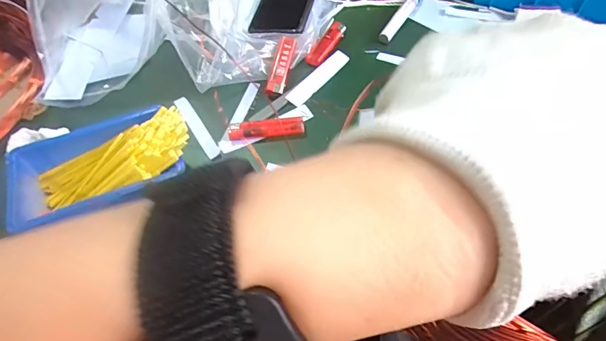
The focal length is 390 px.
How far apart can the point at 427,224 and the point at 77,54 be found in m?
0.602

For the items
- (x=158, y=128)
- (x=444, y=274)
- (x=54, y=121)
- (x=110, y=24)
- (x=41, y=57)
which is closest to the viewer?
(x=444, y=274)

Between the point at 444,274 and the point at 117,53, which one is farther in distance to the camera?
the point at 117,53

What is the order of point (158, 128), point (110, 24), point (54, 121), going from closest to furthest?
point (158, 128) → point (54, 121) → point (110, 24)

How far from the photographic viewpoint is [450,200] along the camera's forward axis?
0.266 feet

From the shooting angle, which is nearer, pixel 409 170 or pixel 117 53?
pixel 409 170

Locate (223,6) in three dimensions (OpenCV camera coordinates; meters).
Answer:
(-0.093, -0.192, 0.458)

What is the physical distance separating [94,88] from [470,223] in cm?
54.1

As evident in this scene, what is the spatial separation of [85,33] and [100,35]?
0.85 inches

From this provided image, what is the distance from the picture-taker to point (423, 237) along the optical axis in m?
0.078

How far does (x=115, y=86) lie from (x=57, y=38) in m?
0.140

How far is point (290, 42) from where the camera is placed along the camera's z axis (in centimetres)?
49.5

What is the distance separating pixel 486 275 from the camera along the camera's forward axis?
3.15 inches

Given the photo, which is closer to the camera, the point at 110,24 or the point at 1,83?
the point at 1,83

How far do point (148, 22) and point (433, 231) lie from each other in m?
0.486

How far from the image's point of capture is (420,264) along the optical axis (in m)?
0.077

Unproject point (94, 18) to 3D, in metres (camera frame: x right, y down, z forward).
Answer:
(-0.311, -0.227, 0.586)

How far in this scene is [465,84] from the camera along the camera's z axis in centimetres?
10.9

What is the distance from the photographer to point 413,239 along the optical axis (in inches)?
3.05

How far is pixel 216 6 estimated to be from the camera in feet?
1.476

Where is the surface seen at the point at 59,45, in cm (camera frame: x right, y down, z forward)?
(-34.3, -17.6, 55.1)

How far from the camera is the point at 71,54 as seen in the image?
1.775 feet

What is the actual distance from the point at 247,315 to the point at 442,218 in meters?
0.043
